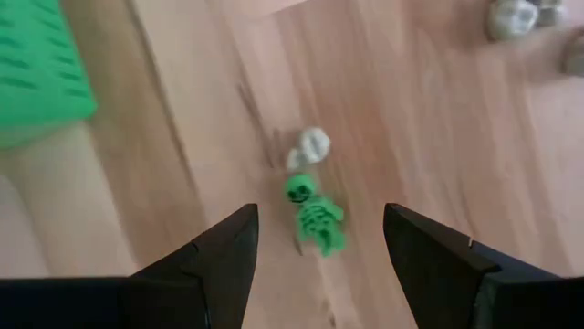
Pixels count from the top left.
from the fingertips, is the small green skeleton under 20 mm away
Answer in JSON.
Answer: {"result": true}
